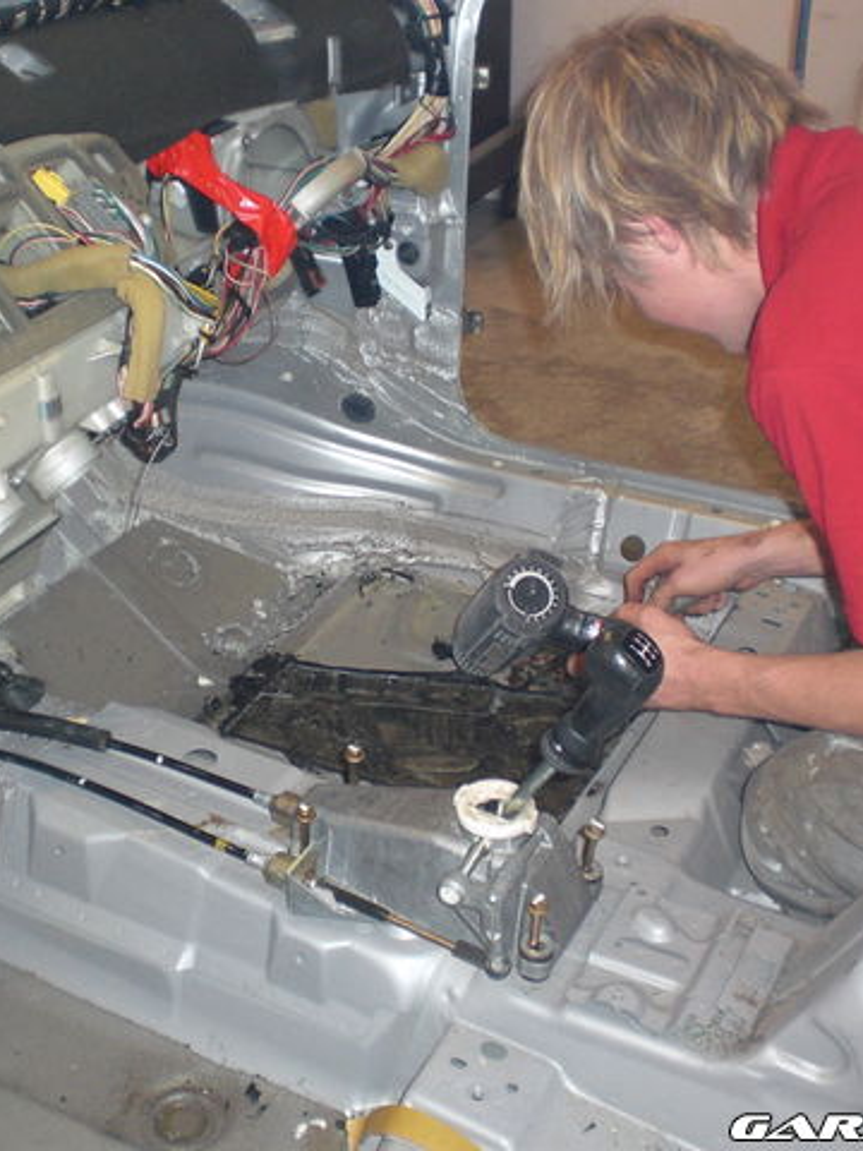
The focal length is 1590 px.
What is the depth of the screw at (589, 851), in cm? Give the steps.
Opposite edges: (592, 818), (589, 884)
Real size ~ 4.8 cm
Apparent size = sqrt((592 - 589)**2 + (884 - 818)**2) = 66 px
Distance from the camera = focal length * real size / apparent size = 1590 * 4.8 / 66 = 115.6 cm
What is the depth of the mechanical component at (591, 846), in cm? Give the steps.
Opposite edges: (592, 818), (589, 882)
Real size ~ 4.6 cm
Apparent size = sqrt((592 - 589)**2 + (882 - 818)**2) = 64 px
Distance from the camera = focal length * real size / apparent size = 1590 * 4.6 / 64 = 114.3 cm
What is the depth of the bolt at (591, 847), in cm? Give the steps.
Opposite edges: (592, 818), (589, 884)
Real size ~ 4.8 cm
Apparent size = sqrt((592 - 589)**2 + (884 - 818)**2) = 66 px
Distance from the camera = focal length * real size / apparent size = 1590 * 4.8 / 66 = 115.6 cm
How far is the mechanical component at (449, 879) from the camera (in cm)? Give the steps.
Opposite edges: (309, 791), (584, 919)
Real size ~ 21.9 cm
Apparent size = sqrt((584 - 309)**2 + (919 - 791)**2) = 303 px
Distance from the camera = focal length * real size / apparent size = 1590 * 21.9 / 303 = 114.9 cm
